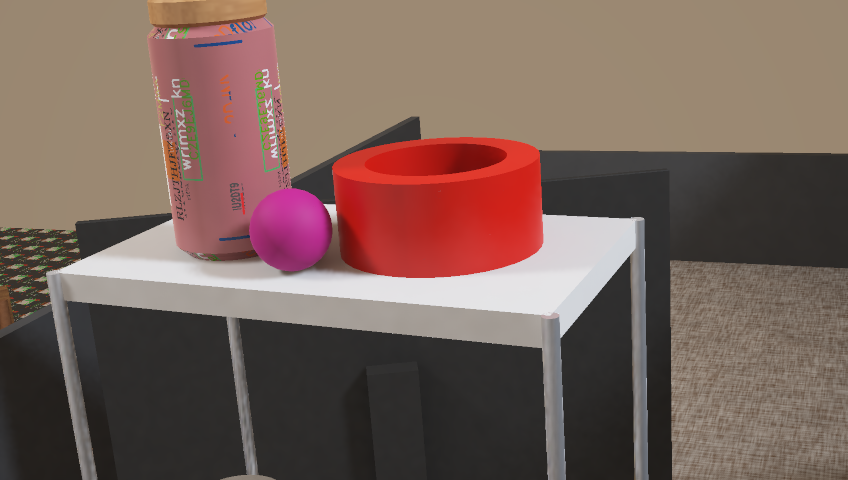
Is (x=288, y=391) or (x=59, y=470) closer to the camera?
(x=288, y=391)

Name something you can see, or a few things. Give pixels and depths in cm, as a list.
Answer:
- ball [290, 229]: 55.4 cm

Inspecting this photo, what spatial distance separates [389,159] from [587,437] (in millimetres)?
714

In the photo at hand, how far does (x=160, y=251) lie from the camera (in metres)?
0.632

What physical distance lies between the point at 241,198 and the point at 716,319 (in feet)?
5.148

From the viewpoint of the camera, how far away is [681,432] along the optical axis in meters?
1.609

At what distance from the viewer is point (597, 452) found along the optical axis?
1.255m

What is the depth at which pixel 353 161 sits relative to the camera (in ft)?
1.964

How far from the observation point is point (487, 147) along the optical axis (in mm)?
614

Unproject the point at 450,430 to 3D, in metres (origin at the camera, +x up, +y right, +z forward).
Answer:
(-0.211, 0.029, 1.233)

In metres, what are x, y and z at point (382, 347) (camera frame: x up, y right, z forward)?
(-0.116, -0.045, 1.198)

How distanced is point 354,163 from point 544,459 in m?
0.739

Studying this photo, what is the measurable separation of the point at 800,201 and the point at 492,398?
1236 mm

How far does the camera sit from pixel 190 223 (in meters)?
0.598

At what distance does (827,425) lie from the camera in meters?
1.597

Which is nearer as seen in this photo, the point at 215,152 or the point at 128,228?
the point at 215,152

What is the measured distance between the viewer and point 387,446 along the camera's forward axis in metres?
1.202

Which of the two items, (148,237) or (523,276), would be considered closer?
(523,276)
